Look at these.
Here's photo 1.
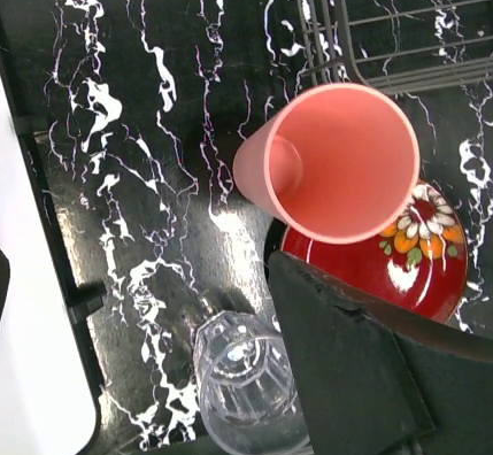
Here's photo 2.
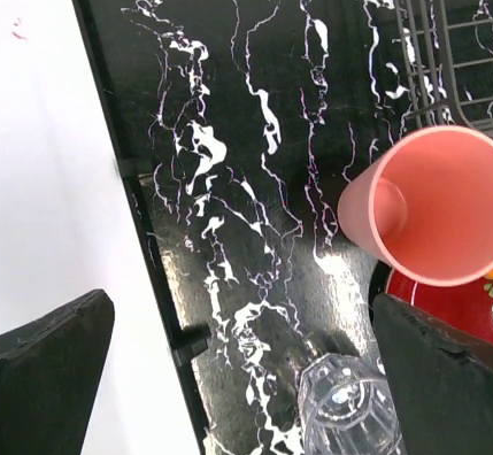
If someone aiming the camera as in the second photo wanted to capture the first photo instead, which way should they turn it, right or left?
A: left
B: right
B
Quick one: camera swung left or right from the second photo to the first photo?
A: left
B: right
B
